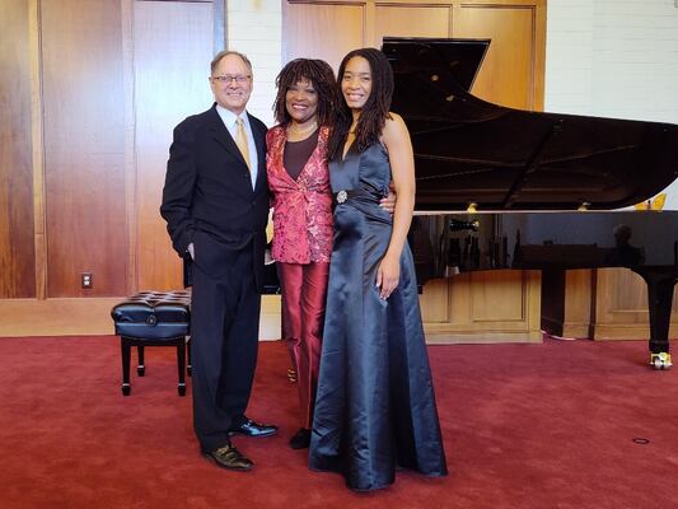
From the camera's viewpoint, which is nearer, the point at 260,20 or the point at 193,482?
the point at 193,482

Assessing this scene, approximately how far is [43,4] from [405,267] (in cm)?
411

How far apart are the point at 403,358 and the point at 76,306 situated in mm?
3646

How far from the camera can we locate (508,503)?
2.19 meters

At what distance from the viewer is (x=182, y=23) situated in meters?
5.10

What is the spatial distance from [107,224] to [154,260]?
0.45 m

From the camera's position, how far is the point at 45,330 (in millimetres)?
5075

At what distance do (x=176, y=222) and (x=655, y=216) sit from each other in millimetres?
2858

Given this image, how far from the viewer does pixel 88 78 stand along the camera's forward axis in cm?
513

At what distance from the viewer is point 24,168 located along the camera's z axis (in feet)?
16.9

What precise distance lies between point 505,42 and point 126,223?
321 cm

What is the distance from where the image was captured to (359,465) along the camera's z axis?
2.23m

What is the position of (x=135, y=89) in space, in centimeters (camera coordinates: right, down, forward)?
(-153, -124, 514)

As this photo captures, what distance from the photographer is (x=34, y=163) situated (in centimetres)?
513

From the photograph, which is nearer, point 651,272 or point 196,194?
point 196,194

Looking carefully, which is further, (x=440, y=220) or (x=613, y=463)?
(x=440, y=220)

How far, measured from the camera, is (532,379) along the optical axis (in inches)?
154

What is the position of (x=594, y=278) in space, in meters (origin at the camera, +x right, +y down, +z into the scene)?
(1.91, 0.18, 5.19)

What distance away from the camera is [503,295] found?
16.8 ft

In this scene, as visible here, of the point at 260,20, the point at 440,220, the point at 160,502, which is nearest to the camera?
the point at 160,502

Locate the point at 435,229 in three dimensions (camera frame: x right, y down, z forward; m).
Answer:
(0.51, -0.13, 3.65)

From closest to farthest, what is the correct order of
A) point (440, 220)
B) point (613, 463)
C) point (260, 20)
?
point (613, 463)
point (440, 220)
point (260, 20)

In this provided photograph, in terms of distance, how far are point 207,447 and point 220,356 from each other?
34 centimetres
